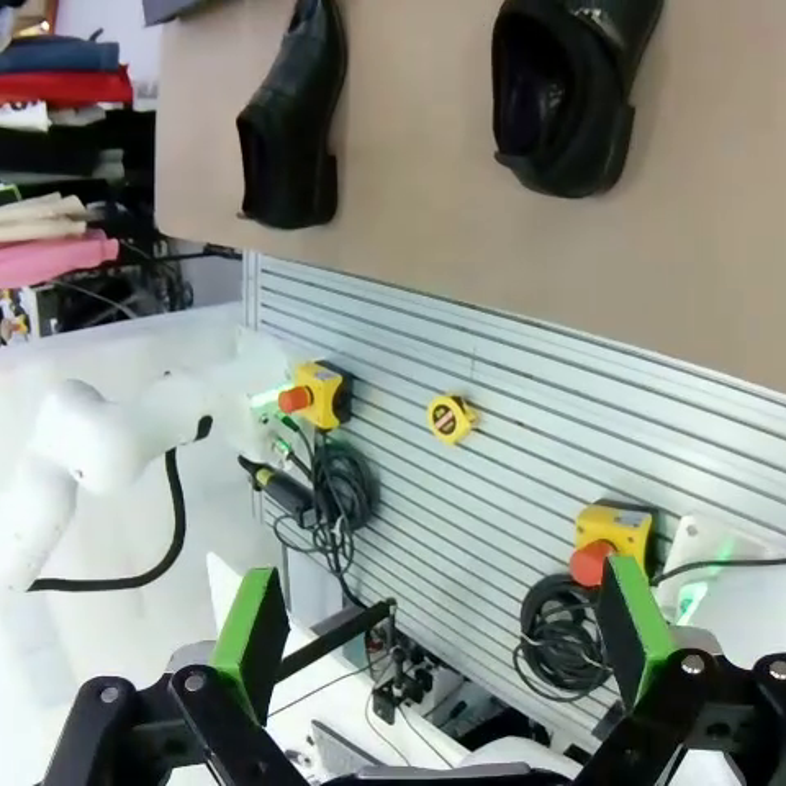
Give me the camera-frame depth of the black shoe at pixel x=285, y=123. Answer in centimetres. About 51.3 cm.
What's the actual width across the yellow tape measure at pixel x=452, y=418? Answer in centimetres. About 6.2 cm.
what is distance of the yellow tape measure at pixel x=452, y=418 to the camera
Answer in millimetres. About 737 mm.
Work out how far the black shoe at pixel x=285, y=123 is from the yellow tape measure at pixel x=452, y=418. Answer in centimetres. About 39.8 cm.
